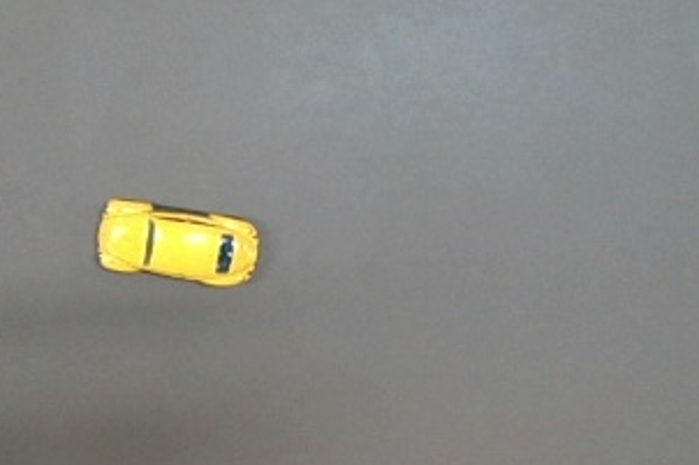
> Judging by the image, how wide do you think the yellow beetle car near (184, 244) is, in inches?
1.7
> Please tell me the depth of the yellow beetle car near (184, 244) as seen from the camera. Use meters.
0.573
